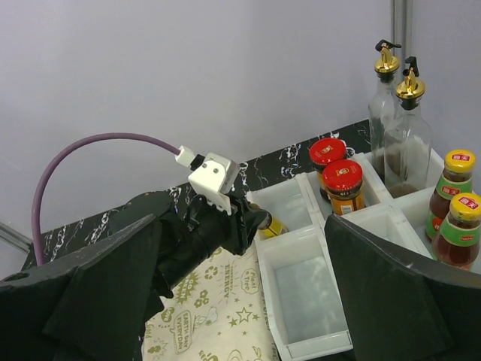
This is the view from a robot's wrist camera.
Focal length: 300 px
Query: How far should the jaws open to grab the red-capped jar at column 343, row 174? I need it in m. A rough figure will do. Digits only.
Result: 0.06
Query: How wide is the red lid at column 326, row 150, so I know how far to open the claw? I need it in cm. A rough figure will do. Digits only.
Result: 6
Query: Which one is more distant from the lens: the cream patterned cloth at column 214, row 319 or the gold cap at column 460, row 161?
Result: cream patterned cloth
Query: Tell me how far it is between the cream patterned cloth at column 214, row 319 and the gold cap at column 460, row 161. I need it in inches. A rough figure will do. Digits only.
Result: 17
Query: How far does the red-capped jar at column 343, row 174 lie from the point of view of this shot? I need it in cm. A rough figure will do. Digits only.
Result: 50
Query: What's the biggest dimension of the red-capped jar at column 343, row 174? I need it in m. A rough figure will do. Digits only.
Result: 0.09
